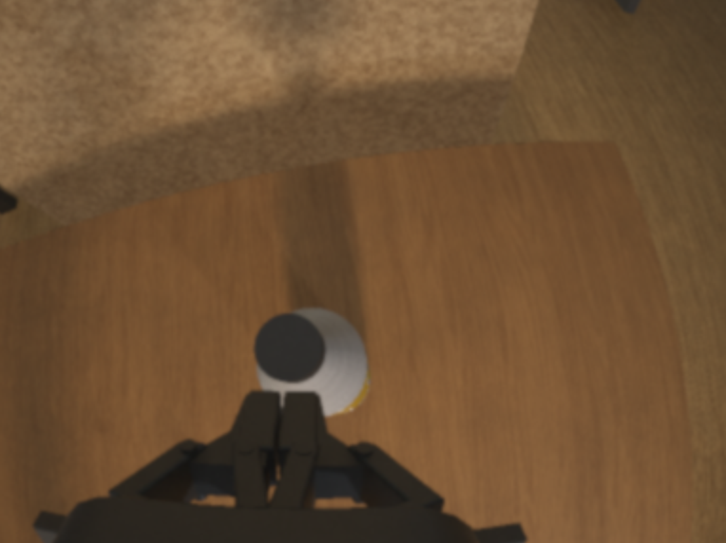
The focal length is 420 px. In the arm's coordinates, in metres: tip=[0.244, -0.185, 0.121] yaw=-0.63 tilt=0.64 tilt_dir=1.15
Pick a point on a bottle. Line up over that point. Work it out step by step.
Bottle: pixel (303, 352)
Going straight down, the gripper lands at: (322, 408)
Offset right in the image ~ -0.001 m
Offset up in the image ~ 0.024 m
Image right, in the arm's axes = (cos(yaw), sin(yaw)) = (cos(-0.63), sin(-0.63)) = (0.808, -0.589)
Image up, in the arm's axes = (-sin(yaw), cos(yaw)) = (0.589, 0.808)
Move = offset right * image right + offset up * image up = -0.001 * (0.808, -0.589) + 0.024 * (0.589, 0.808) = (0.013, 0.020) m
New position = tip + move = (0.244, -0.185) + (0.013, 0.020) = (0.257, -0.165) m
Distance to move = sqrt(0.013**2 + 0.020**2) = 0.024 m
Already lined up (within 0.02 m)? 0.024 >= 0.02, so no
